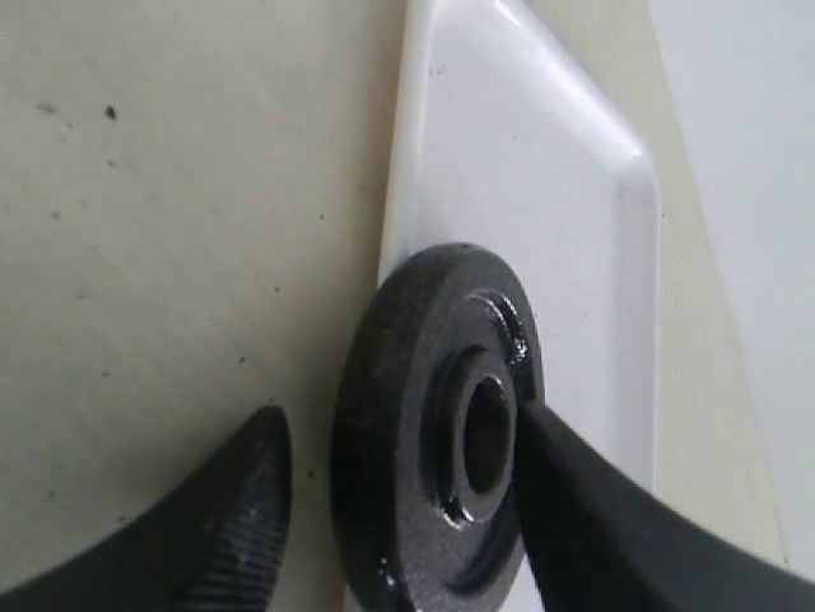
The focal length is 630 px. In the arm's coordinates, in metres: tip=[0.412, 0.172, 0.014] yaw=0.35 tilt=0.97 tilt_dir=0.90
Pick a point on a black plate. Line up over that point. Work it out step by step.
Black plate: at (383, 485)
Going straight down, the gripper lands at: (402, 445)
Offset right in the picture ≈ -0.005 m
Offset up in the picture ≈ -0.007 m
Picture right, in the arm's axes = (cos(yaw), sin(yaw)) = (cos(0.35), sin(0.35)) = (0.939, 0.343)
Picture up, in the arm's axes = (-sin(yaw), cos(yaw)) = (-0.343, 0.939)
Move = offset right × picture right + offset up × picture up = -0.005 × (0.939, 0.343) + (-0.007) × (-0.343, 0.939) = (-0.002, -0.008) m
New position = tip + move = (0.412, 0.172) + (-0.002, -0.008) = (0.410, 0.164) m
Length of the move = √((-0.002)² + (-0.008)²) = 0.008 m
Already lined up (within 0.02 m)? 0.008 < 0.02, so yes
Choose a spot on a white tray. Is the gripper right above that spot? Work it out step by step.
White tray: at (535, 191)
Going straight down, the gripper lands at: (402, 445)
Offset right in the picture ≈ 0.103 m
Offset up in the picture ≈ 0.072 m
Picture right, in the arm's axes = (cos(yaw), sin(yaw)) = (cos(0.35), sin(0.35)) = (0.939, 0.343)
Picture up, in the arm's axes = (-sin(yaw), cos(yaw)) = (-0.343, 0.939)
Move = offset right × picture right + offset up × picture up = 0.103 × (0.939, 0.343) + 0.072 × (-0.343, 0.939) = (0.072, 0.103) m
New position = tip + move = (0.412, 0.172) + (0.072, 0.103) = (0.484, 0.275) m
Length of the move = √(0.072² + 0.103²) = 0.126 m
Lined up (within 0.02 m)? 0.126 ≥ 0.02, so no
